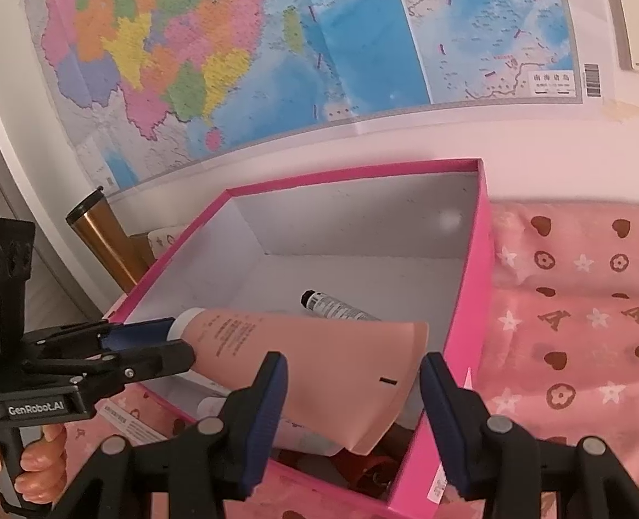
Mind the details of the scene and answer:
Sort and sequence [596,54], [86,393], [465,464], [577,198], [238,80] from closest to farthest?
1. [465,464]
2. [86,393]
3. [596,54]
4. [577,198]
5. [238,80]

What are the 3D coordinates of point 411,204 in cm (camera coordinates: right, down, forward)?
(8.1, -5.0, 29.1)

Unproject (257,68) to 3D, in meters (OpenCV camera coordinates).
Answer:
(-0.068, -0.199, 0.309)

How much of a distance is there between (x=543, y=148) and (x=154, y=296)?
390 mm

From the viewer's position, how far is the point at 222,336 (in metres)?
0.17

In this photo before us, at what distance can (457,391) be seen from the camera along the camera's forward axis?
0.09 meters

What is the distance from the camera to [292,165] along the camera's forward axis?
37.6 cm

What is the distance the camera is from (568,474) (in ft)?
0.17

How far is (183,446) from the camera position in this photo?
2.63 inches

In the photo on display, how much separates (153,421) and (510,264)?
389 mm

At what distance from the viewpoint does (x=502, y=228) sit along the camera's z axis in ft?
0.88

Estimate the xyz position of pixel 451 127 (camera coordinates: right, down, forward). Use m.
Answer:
(0.112, -0.118, 0.263)

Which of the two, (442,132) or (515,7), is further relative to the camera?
(442,132)

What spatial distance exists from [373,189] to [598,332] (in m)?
0.23

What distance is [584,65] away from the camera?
165mm

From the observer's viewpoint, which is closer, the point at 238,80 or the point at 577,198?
the point at 577,198

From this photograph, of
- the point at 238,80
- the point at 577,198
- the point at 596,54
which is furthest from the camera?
the point at 238,80

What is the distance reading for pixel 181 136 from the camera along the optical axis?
0.43m

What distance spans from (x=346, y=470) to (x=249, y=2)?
40.2 centimetres

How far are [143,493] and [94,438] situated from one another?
369 millimetres

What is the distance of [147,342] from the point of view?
0.20 meters

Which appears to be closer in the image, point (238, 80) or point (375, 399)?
point (375, 399)

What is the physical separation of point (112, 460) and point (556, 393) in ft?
0.79
